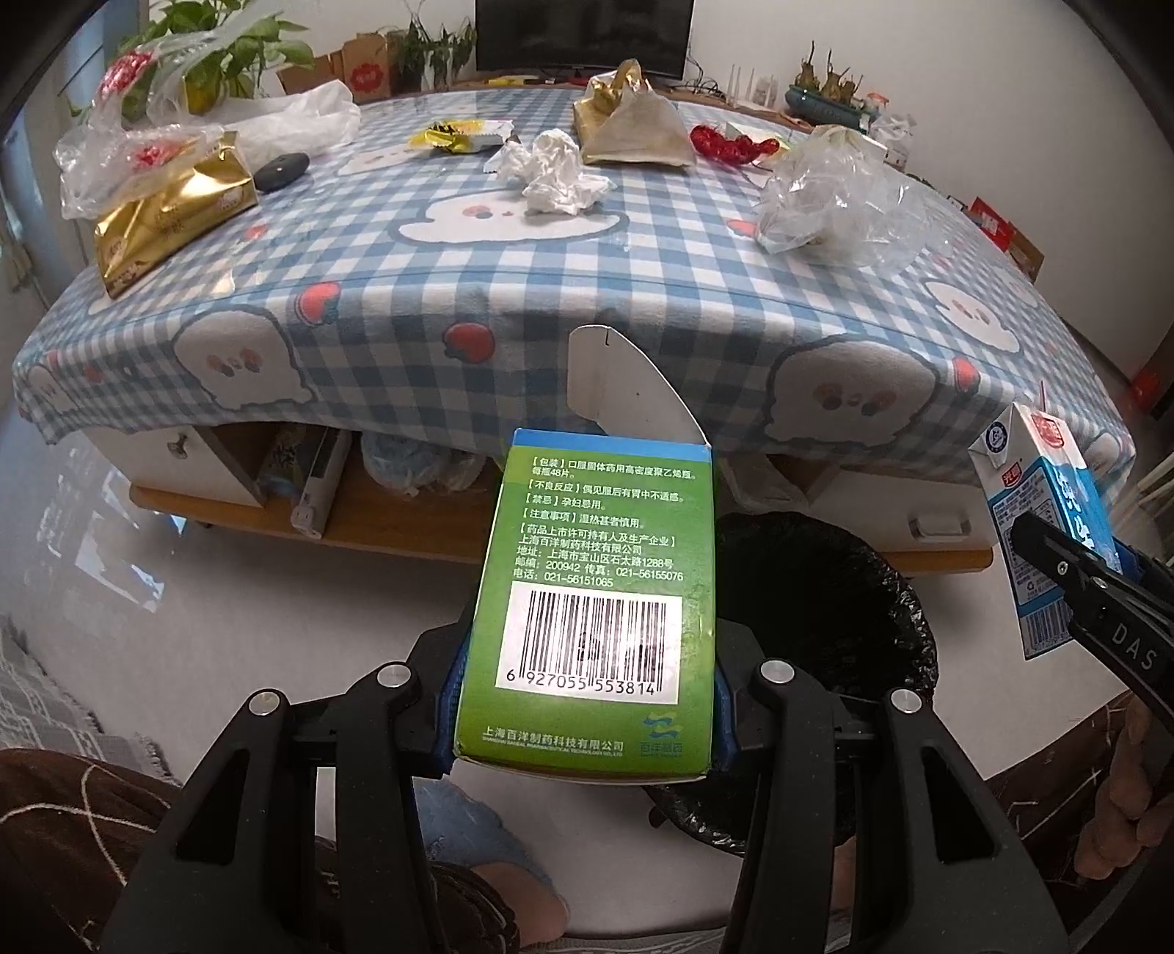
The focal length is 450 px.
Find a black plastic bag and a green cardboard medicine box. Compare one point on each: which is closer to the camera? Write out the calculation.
Black plastic bag: at (821, 601), depth ≈ 39.6 cm
Green cardboard medicine box: at (588, 674), depth ≈ 7.6 cm
Comparison: 7.6 < 39.6
Closer: green cardboard medicine box
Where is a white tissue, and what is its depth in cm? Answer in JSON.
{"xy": [552, 173], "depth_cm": 20.2}
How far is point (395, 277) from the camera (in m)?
0.176
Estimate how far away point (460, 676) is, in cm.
7.8
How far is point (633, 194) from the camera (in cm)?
23.9
